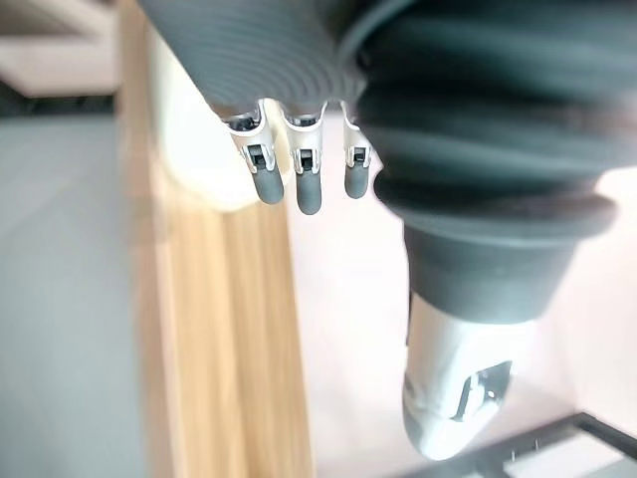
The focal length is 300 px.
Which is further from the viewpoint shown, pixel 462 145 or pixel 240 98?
pixel 240 98

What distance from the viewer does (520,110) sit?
45 mm

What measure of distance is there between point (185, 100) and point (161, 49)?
17mm

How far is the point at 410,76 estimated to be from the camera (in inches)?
1.96

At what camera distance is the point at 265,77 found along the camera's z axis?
0.224 feet

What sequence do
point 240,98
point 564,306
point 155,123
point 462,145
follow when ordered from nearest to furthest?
point 462,145 < point 240,98 < point 155,123 < point 564,306

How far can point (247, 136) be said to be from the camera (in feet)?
0.354

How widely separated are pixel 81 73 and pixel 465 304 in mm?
393

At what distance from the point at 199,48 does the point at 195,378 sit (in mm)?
147

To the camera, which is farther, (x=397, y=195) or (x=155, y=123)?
(x=155, y=123)

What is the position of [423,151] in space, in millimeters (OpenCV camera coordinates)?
(17, -17, 52)

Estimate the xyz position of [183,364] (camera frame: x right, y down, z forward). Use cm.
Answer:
(-6.4, 5.3, 13.5)

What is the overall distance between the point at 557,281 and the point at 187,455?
0.502 ft

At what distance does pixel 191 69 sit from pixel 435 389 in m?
0.099

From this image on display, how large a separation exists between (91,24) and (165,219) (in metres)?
0.235

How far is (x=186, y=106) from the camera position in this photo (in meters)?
0.119

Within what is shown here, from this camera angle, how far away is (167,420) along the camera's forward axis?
0.114 m

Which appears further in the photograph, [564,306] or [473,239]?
[564,306]

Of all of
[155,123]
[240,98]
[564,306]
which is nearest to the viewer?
[240,98]

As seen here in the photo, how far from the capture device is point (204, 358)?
175mm

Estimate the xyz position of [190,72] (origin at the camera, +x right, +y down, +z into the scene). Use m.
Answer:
(-0.031, -0.040, 0.069)

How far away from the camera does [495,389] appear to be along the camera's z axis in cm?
8.1

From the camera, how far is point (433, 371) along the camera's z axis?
7.9 centimetres
